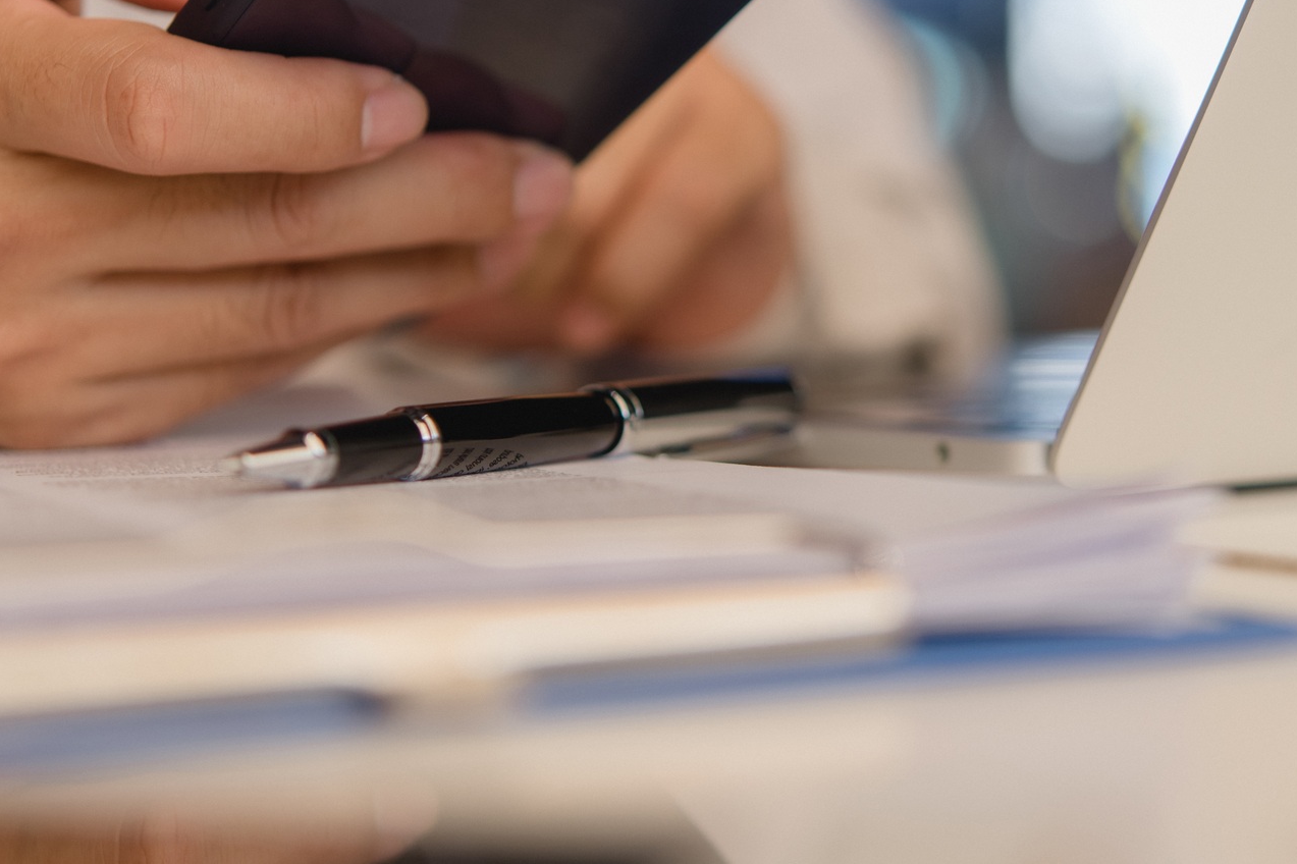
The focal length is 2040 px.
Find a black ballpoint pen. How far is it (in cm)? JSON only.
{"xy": [530, 431], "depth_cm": 33.1}
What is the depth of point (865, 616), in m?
0.243
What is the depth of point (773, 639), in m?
0.239
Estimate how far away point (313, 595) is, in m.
0.226
